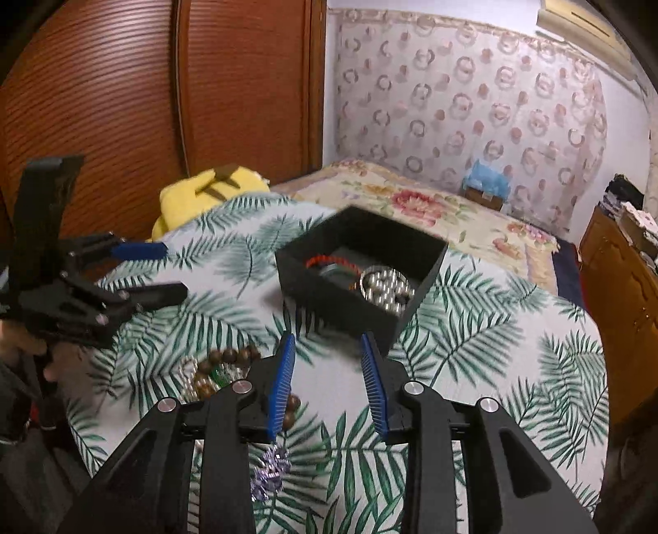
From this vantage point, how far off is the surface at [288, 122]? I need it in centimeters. 108.7
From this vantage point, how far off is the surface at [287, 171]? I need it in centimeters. 124.4
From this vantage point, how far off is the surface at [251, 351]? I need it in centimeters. 20.0
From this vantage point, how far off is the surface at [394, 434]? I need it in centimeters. 6.3
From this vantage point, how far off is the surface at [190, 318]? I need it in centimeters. 23.5
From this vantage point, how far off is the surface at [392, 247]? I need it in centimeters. 28.8
